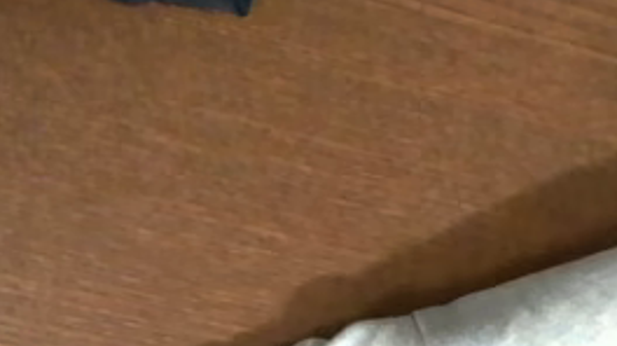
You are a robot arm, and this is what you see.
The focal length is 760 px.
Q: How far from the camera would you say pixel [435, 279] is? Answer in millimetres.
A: 220
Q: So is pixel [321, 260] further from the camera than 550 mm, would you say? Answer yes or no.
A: No
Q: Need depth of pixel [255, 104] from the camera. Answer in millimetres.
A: 228
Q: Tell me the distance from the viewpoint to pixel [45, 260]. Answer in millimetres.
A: 230
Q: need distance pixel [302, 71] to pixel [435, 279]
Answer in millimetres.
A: 73
